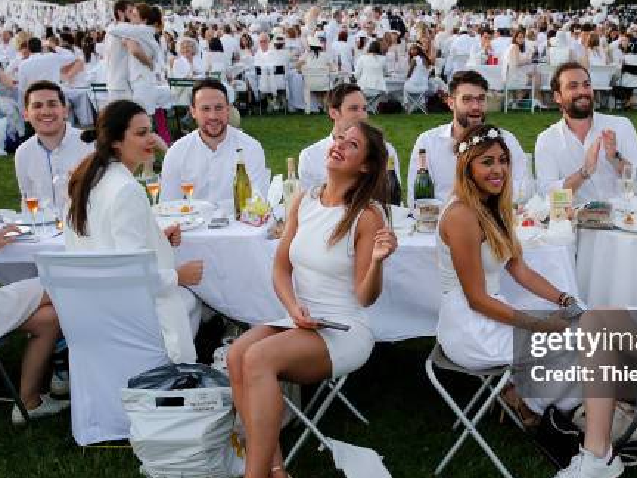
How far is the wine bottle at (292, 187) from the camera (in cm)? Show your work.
Edges: (289, 157), (289, 208)
Physical size ≈ 26.2 cm
Apparent size = 208 - 157 = 51 px
Focal length ≈ 810 px
Distance = focal length · physical size / apparent size = 810 · 26.2 / 51 = 416.1 cm
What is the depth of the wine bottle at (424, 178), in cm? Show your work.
Edges: (421, 149), (424, 199)
Physical size ≈ 29.0 cm
Apparent size = √((424 - 421)² + (199 - 149)²) = 50 px
Distance = focal length · physical size / apparent size = 810 · 29.0 / 50 = 469.8 cm
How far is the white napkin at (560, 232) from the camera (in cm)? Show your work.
Edges: (545, 235), (575, 235)
Physical size ≈ 13.5 cm
Apparent size = 575 - 545 = 30 px
Distance = focal length · physical size / apparent size = 810 · 13.5 / 30 = 364.5 cm
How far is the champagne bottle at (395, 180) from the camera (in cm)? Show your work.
Edges: (392, 155), (396, 205)
Physical size ≈ 26.9 cm
Apparent size = √((396 - 392)² + (205 - 155)²) = 50 px
Distance = focal length · physical size / apparent size = 810 · 26.9 / 50 = 435.8 cm
